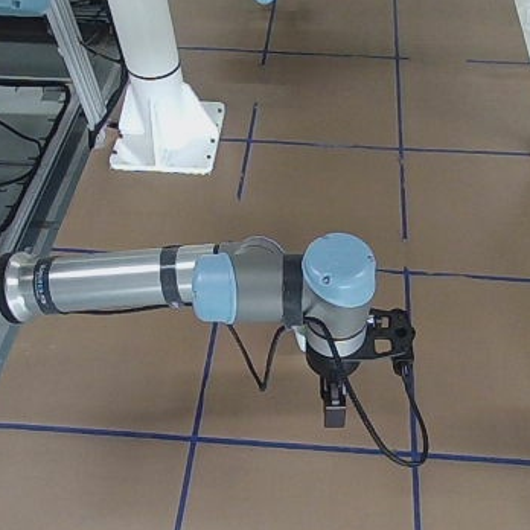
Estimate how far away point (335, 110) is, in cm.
156.6
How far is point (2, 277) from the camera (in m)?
0.708
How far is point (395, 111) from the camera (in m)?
1.551
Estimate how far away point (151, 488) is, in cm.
97.2
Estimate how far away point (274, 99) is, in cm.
157.5
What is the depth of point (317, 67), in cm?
166.1
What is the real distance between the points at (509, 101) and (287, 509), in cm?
124.6
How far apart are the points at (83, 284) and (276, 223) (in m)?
0.654
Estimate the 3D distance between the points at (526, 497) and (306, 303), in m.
0.637
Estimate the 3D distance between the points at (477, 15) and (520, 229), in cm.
91.5
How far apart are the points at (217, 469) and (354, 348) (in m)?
0.460
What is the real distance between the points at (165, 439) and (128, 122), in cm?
84.5
